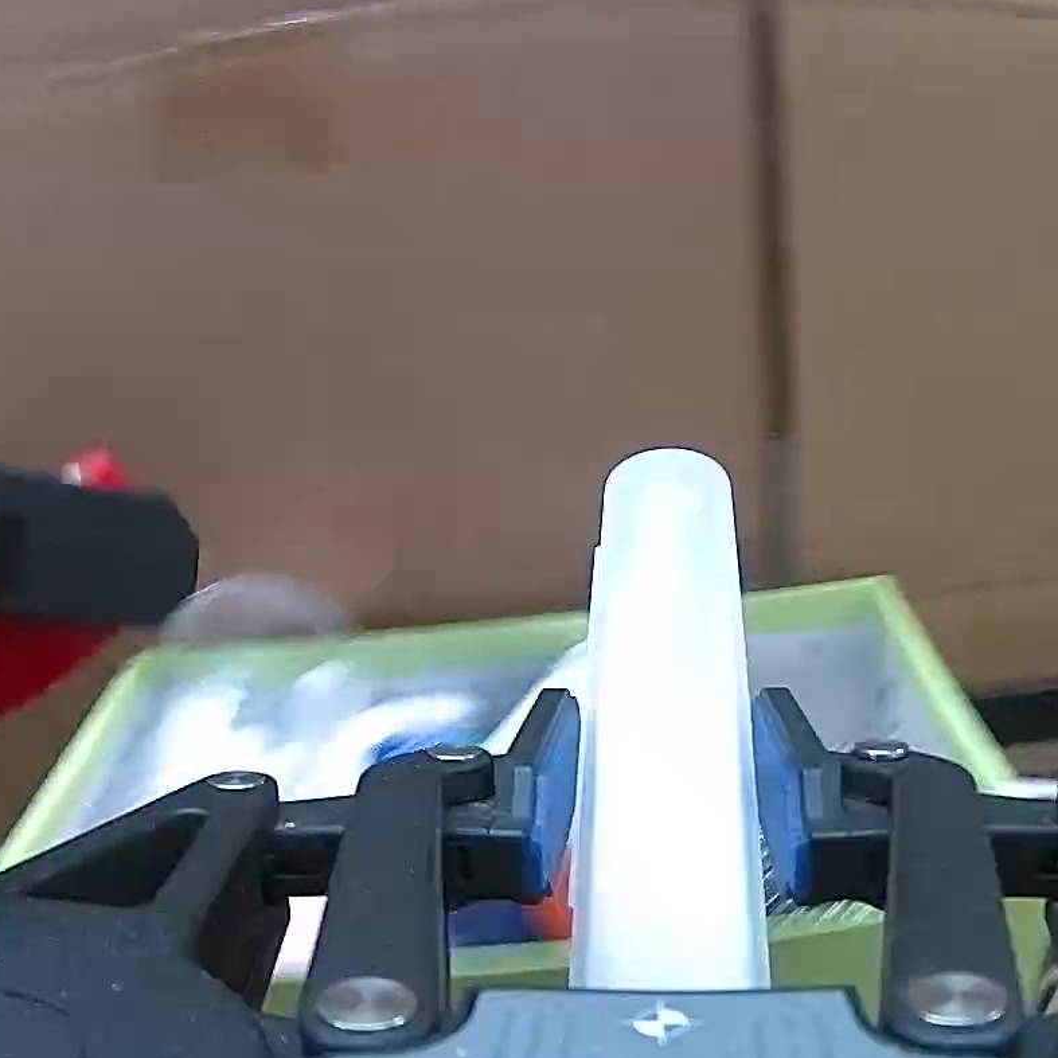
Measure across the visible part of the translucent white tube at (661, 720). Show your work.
Actual size ≈ 2.0 cm
Edge pixels: (582, 720), (750, 720)
Size in pixels = 750 − 582 = 168 px
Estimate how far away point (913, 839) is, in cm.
7.8
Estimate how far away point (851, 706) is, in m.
0.344
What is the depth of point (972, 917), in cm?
6.4
